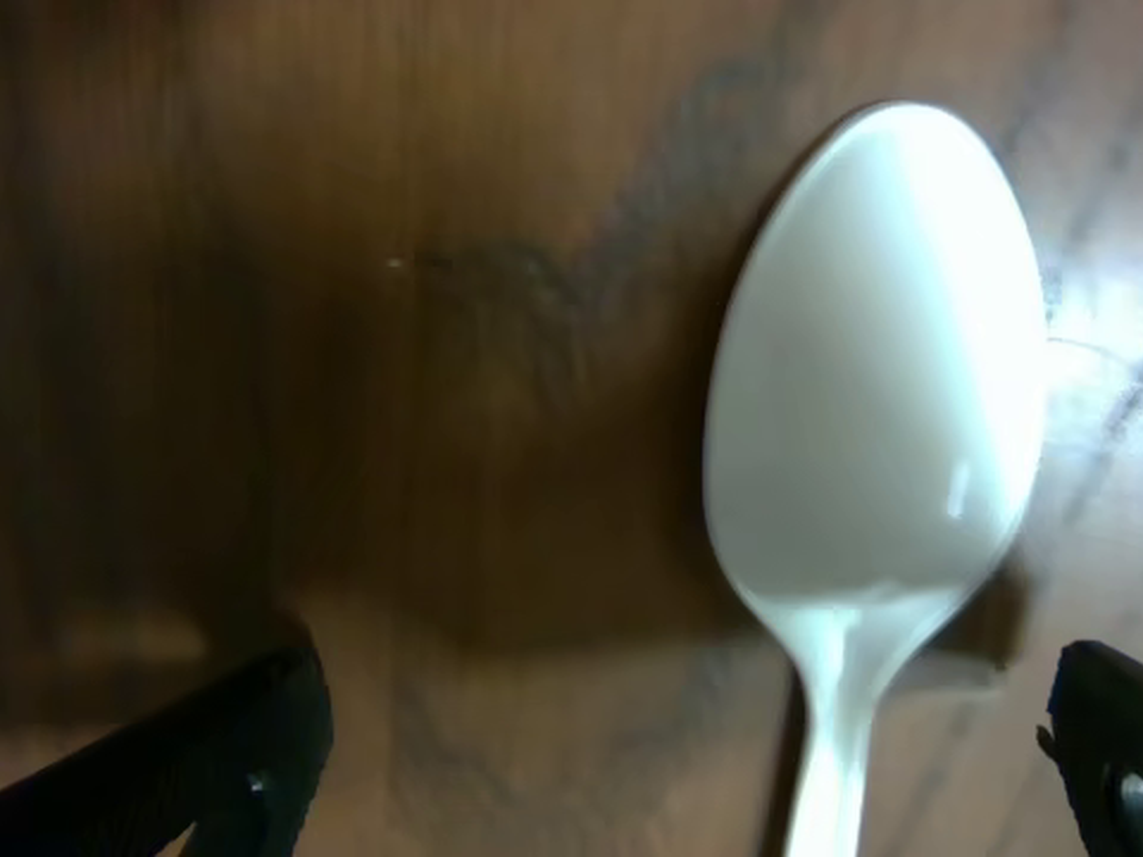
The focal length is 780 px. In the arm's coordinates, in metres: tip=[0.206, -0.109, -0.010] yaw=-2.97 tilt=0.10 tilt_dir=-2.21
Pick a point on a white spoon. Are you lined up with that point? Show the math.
White spoon: at (879, 384)
Spot straight below the gripper: (668, 673)
Offset right in the image ≈ 0.022 m
Offset up in the image ≈ 0.040 m
Image right, in the arm's axes = (cos(yaw), sin(yaw)) = (cos(-2.97), sin(-2.97)) = (-0.985, -0.171)
Image up, in the arm's axes = (-sin(yaw), cos(yaw)) = (0.171, -0.985)
Move = offset right × image right + offset up × image up = 0.022 × (-0.985, -0.171) + 0.040 × (0.171, -0.985) = (-0.015, -0.043) m
New position = tip + move = (0.206, -0.109) + (-0.015, -0.043) = (0.191, -0.152) m
Length of the move = √((-0.015)² + (-0.043)²) = 0.046 m
Lined up (within 0.02 m)? 0.046 ≥ 0.02, so no
